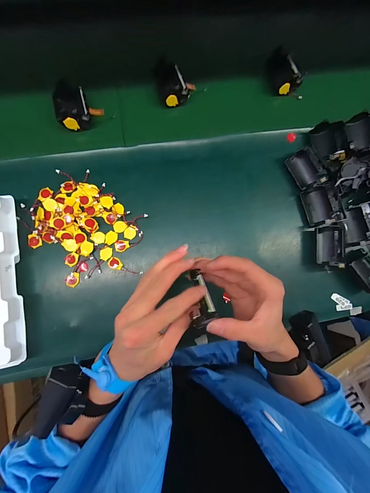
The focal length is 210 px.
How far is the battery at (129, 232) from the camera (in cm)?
36.3
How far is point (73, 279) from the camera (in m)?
0.351
